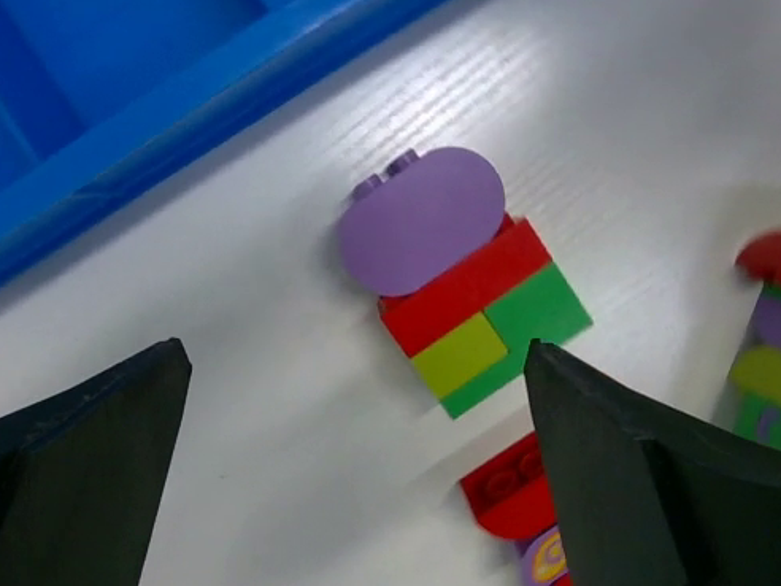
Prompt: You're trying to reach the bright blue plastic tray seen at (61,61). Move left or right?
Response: left

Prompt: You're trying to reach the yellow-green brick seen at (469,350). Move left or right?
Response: right

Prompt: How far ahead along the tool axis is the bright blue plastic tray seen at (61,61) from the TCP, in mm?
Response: 129 millimeters

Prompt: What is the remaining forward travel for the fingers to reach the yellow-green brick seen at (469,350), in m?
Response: 0.042 meters

